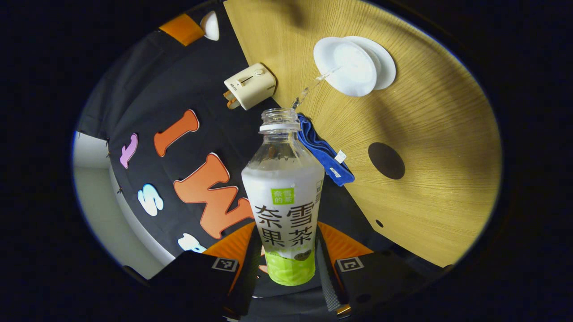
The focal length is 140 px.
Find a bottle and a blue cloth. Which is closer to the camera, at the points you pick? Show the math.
Bottle: pixel (283, 171), depth ≈ 8.2 cm
Blue cloth: pixel (321, 149), depth ≈ 47.4 cm
Compare the depths: 8.2 < 47.4
Answer: bottle
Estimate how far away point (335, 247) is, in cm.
8.5
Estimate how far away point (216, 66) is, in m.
0.439
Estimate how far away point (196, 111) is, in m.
0.520
